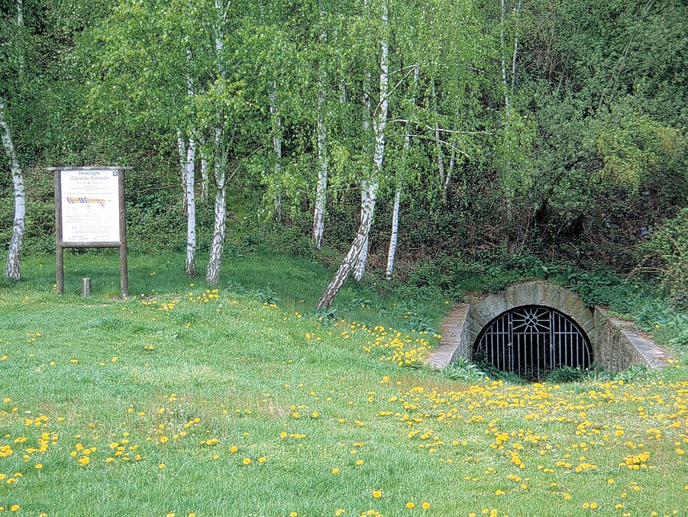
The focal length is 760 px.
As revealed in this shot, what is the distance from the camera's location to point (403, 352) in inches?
463

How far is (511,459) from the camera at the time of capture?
6.80 meters

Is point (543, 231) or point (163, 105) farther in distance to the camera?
point (543, 231)

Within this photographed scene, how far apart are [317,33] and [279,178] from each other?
6372 millimetres

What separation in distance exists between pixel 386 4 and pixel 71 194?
676 centimetres

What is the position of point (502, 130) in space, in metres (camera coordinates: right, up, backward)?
(2.85, 2.29, -13.60)

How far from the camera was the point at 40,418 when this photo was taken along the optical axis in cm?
749

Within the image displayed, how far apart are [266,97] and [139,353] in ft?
19.3

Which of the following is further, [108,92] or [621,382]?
[108,92]

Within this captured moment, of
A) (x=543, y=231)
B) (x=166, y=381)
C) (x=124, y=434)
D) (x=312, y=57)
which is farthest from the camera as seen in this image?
(x=543, y=231)

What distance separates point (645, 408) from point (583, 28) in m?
16.4

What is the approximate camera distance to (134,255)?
1847 centimetres

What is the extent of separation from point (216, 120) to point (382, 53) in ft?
11.3

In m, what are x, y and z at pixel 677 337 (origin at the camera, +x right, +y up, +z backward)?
(5.77, -1.36, -13.06)

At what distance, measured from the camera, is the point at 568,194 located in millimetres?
18490

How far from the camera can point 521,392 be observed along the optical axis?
9.71 meters

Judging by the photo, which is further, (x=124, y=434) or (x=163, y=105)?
(x=163, y=105)

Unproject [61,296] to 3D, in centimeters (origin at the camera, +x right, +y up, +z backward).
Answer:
(-508, -69, -1371)

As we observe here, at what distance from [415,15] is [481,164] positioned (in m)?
4.71

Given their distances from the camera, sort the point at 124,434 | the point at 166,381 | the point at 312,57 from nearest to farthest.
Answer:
the point at 124,434 → the point at 166,381 → the point at 312,57

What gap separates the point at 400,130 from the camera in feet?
48.8

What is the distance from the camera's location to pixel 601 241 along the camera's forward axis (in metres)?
19.4

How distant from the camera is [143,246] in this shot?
19061mm
